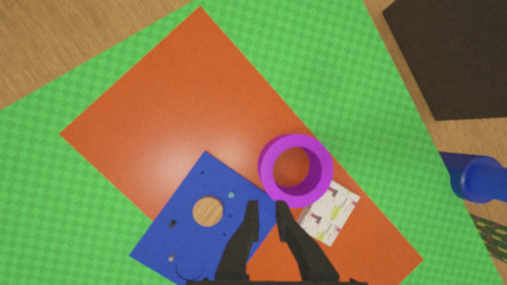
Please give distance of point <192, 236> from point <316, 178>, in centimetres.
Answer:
22.6
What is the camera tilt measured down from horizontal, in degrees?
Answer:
84
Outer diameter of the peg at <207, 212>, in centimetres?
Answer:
4.8
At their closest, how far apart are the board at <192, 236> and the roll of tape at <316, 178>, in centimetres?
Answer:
0.6
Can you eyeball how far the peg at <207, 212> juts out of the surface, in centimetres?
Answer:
1.0
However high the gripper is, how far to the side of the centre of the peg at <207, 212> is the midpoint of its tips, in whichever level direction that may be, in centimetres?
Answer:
9.5
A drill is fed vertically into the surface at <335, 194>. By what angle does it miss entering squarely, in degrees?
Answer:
0
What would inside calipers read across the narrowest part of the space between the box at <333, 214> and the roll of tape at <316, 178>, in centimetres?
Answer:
0.9
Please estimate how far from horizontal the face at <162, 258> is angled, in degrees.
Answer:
0
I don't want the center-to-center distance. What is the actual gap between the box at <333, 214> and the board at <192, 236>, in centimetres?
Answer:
3.0
